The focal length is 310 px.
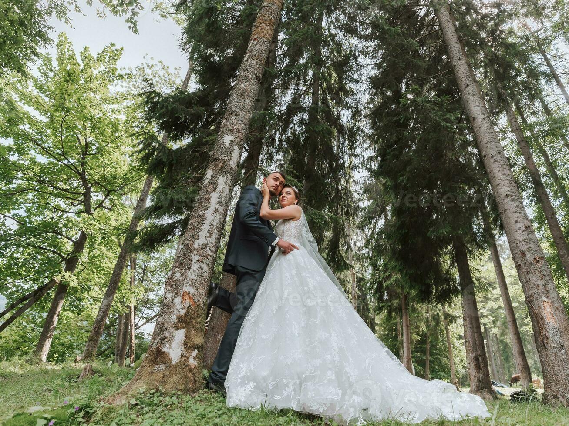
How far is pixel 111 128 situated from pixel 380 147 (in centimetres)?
1002

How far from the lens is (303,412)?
2.70 meters

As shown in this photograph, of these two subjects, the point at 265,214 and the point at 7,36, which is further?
the point at 7,36

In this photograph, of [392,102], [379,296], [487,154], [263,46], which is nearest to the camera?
[263,46]

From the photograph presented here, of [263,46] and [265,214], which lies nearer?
[265,214]

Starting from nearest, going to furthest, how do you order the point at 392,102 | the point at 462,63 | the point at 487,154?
the point at 487,154 → the point at 462,63 → the point at 392,102

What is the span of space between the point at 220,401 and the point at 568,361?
4.61m

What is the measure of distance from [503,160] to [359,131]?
3844 millimetres

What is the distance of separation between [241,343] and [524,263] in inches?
178

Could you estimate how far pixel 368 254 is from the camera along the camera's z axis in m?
11.5

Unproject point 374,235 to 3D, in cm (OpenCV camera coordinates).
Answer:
(300, 76, 1051)

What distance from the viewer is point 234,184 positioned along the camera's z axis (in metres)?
3.89

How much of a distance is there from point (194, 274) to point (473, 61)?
30.9 feet

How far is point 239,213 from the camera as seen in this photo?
3834 millimetres

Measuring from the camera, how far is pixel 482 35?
8305 millimetres

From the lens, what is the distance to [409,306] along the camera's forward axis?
1329 cm

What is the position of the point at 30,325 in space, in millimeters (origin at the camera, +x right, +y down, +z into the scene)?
(-12305, 5473, 14900)

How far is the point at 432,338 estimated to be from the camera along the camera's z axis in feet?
65.0

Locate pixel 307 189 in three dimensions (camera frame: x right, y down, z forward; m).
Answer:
(0.53, -0.55, 7.23)

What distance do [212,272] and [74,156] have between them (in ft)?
36.6

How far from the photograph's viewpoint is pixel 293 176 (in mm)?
7155

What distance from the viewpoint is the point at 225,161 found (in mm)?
3813

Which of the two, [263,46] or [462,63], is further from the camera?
[462,63]
